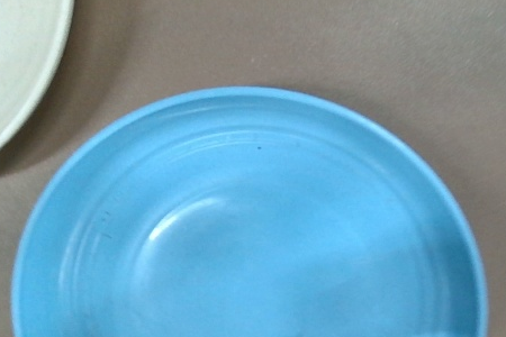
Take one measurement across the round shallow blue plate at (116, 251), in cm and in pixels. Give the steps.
Real span ≈ 18.9 cm
Opposite edges: (15, 268), (478, 256)
Span in the image = √((478 - 15)² + (268 - 256)²) = 463 px
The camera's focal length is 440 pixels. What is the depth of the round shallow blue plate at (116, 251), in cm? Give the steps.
Depth = focal length · real span / span in the image = 440 · 18.9 / 463 = 18.0 cm
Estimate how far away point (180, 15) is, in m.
0.179
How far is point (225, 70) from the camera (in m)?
0.184
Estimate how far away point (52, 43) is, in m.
0.158
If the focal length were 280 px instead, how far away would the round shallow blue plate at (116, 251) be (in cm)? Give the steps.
Depth = focal length · real span / span in the image = 280 · 18.9 / 463 = 11.4 cm
